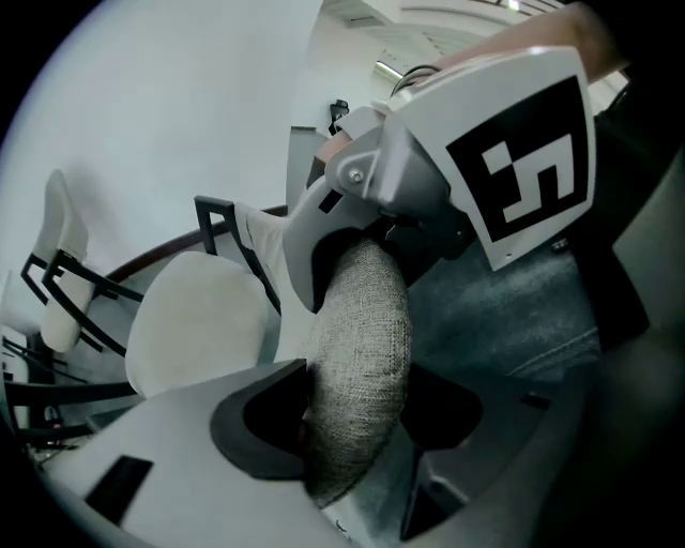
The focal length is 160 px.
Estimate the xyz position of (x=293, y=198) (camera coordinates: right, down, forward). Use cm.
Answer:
(-45.7, -70.3, 132.7)

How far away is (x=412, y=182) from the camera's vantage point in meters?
0.072

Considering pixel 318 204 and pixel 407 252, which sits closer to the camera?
pixel 318 204

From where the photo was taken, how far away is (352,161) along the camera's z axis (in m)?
0.080

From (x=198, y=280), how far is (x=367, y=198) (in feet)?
1.591

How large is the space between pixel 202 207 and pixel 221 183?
2.115 ft

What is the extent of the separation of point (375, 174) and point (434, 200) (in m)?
0.036

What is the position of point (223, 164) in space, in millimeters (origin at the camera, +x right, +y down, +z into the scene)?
(-623, -578, 610)

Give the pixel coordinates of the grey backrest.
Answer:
(364,320)

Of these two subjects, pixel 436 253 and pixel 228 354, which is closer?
pixel 436 253

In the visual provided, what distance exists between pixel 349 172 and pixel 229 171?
98.6 cm

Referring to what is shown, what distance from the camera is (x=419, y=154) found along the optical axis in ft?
0.212

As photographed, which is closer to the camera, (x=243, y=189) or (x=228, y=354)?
(x=228, y=354)

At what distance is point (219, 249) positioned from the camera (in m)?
0.869

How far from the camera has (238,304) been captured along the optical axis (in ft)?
1.182

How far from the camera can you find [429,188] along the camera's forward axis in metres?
0.074

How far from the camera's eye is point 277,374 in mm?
61

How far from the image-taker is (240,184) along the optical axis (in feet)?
2.510
